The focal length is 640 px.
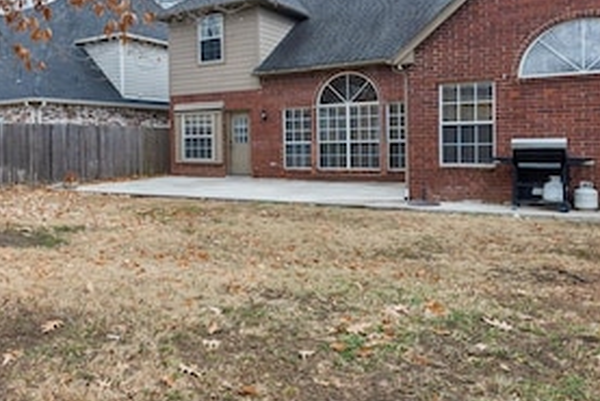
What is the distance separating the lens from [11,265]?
5.95 m

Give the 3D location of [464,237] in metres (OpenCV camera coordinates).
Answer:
(2.03, 0.44, 8.71)

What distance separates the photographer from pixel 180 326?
4.31 meters

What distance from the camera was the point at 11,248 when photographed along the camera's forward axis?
6.91m

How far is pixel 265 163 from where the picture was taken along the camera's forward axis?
1924cm

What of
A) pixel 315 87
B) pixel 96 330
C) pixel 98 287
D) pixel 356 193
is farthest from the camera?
pixel 315 87

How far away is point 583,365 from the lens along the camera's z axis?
4107 mm

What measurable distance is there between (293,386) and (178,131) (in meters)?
18.0

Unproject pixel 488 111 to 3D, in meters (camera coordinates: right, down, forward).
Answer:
(3.38, -1.70, 12.51)

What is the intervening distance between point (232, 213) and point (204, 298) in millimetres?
5682

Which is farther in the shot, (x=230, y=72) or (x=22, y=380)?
(x=230, y=72)

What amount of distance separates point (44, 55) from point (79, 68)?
1435 mm

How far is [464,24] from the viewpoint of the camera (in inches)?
491

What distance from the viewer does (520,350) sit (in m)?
4.30

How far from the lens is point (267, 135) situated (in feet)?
63.0

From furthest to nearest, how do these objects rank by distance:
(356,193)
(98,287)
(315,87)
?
(315,87) > (356,193) > (98,287)

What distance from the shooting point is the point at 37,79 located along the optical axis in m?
19.1

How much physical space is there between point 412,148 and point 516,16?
10.00 ft

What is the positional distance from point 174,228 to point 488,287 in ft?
14.6

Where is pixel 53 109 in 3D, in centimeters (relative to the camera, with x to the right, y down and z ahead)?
(-792, -291, 1915)

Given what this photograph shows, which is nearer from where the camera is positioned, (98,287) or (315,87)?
(98,287)

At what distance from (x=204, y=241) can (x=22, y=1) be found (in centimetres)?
362

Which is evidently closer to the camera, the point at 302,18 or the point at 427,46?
the point at 427,46
